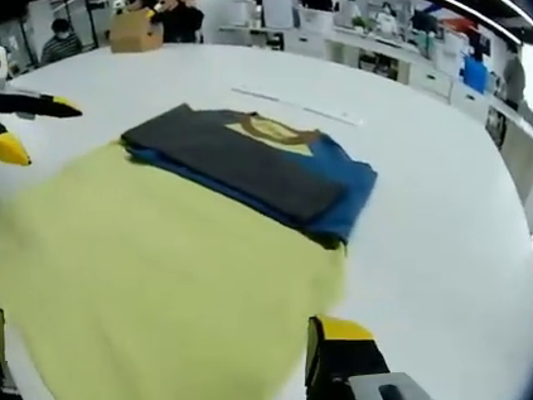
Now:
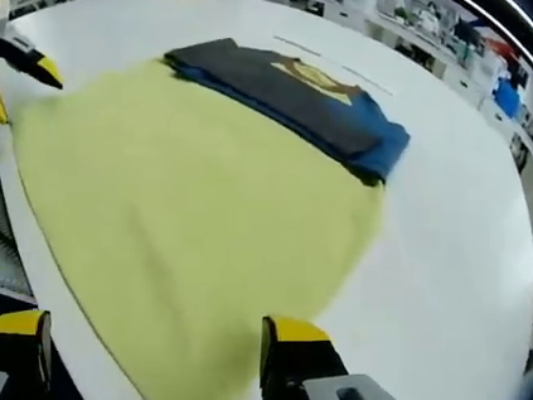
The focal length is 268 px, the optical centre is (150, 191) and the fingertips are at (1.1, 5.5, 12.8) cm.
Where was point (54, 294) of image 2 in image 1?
[34, 389]
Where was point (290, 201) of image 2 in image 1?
[243, 287]
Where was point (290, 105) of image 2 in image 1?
[245, 176]
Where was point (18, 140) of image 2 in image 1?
out of view
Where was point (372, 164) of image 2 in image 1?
[333, 225]
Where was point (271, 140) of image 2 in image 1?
[227, 220]
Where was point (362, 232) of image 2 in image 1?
[324, 299]
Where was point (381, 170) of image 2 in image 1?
[342, 230]
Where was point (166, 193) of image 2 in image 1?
[124, 297]
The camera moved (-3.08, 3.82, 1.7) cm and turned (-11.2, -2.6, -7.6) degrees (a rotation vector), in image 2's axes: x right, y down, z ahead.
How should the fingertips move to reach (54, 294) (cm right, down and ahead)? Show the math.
In image 1: (34, 389)
Lens distortion: too large to triangulate
Depth ≈ 14.8 cm
Right of the camera ≈ -5.9 cm
Down from the camera ≈ 6.3 cm
Offset = (right, down, depth) − fingertips = (-5.9, 6.3, 14.8) − (1.1, 5.5, 12.8) = (-7.0, 0.8, 2.0) cm
If I closed now, would that point be between the fingertips? no
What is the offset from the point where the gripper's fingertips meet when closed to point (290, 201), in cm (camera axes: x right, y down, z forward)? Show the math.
In image 1: (243, 287)
Lens distortion: too large to triangulate
Depth ≈ 17.9 cm
Right of the camera ≈ 10.3 cm
Down from the camera ≈ 0.7 cm
Offset = (right, down, depth) − fingertips = (10.3, 0.7, 17.9) − (1.1, 5.5, 12.8) = (9.2, -4.8, 5.1) cm
If I closed now, would that point be between the fingertips? no
